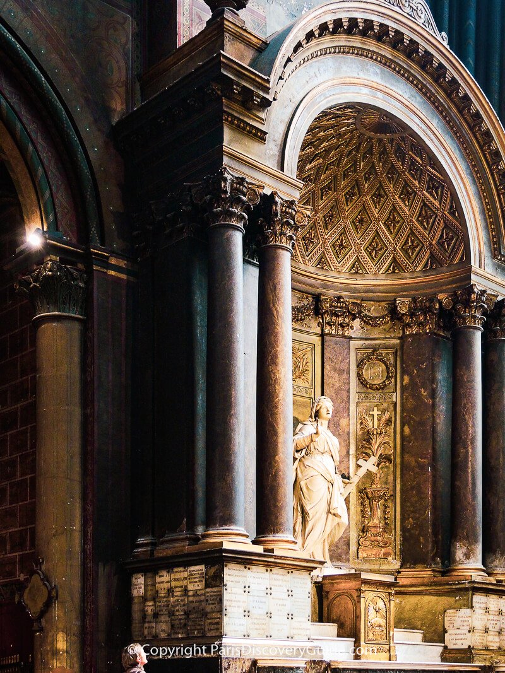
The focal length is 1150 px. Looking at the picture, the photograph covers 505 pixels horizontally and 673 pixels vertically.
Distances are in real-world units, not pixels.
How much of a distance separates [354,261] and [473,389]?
2.69 metres

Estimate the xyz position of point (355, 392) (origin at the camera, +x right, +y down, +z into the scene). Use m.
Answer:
(1.52, 0.83, 17.03)

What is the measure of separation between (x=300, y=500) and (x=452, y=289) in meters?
3.92

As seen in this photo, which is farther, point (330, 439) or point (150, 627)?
point (330, 439)

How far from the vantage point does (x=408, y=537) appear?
16.3 metres

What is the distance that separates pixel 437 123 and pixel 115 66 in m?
4.73

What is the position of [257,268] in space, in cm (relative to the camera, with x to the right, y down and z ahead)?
(5, -79, 1337)

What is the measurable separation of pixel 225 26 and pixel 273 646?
663 cm

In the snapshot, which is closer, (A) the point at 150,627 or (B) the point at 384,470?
(A) the point at 150,627

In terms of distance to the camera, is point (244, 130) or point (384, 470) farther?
point (384, 470)

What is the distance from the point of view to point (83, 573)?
40.6ft

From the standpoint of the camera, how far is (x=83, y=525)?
492 inches

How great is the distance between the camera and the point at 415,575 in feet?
52.1

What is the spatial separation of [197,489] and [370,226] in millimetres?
6377

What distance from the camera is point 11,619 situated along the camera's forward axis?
1316cm

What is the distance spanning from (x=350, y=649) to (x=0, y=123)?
719cm

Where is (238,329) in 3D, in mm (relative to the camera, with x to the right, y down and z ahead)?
(-151, -74, 12289)

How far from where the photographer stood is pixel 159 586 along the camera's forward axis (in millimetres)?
12125

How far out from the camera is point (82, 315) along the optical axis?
42.6ft

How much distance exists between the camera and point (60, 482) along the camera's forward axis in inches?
491

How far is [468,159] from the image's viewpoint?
16297 mm
